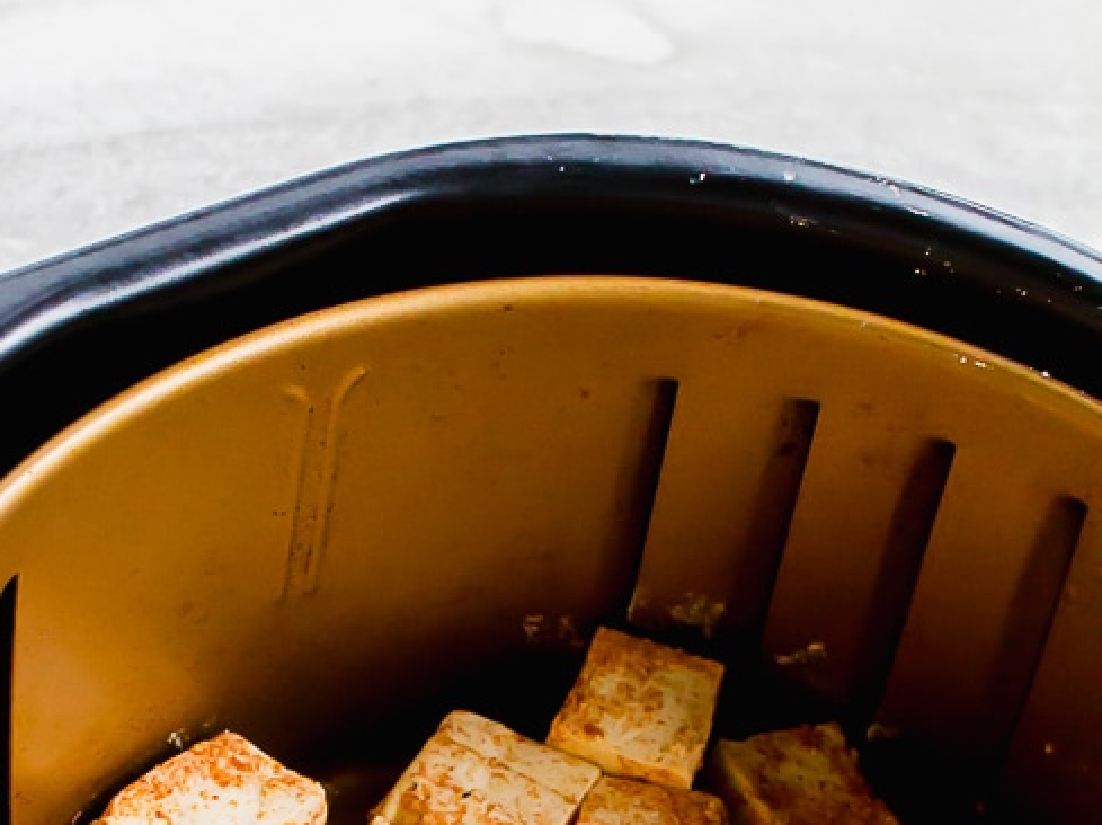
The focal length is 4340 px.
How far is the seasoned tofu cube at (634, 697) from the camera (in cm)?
53.7
